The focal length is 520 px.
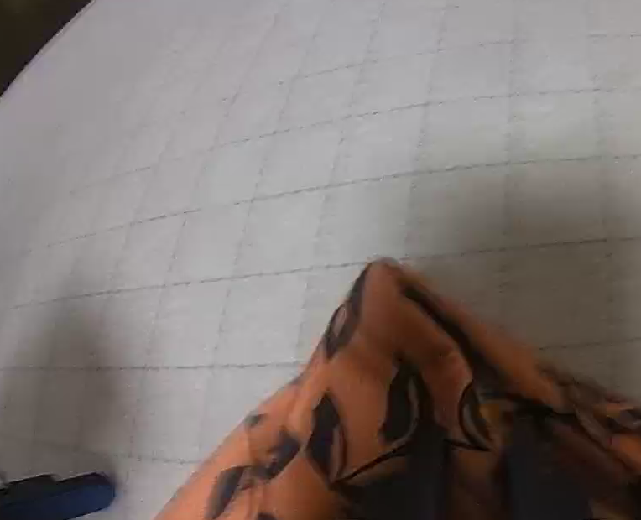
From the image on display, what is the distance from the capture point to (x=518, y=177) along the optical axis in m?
0.15

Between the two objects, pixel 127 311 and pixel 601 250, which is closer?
pixel 601 250

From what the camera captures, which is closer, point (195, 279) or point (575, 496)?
point (575, 496)

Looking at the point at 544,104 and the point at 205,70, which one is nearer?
the point at 544,104

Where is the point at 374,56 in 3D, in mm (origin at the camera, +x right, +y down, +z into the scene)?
(19, -87, 210)

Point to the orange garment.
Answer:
(325, 461)

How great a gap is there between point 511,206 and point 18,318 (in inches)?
9.13

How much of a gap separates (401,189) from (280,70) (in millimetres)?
100

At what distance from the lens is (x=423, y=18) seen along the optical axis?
215 millimetres

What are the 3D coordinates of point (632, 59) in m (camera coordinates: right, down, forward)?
(0.113, -0.080, 0.161)

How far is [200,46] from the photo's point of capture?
28.0 cm

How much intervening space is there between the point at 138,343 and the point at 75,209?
105 mm

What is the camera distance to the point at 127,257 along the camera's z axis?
21.1 centimetres

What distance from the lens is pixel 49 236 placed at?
0.819 feet

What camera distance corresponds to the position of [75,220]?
0.24 metres

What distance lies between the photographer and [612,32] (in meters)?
0.17

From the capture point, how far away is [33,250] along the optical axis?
0.25 meters

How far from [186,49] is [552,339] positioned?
261 mm
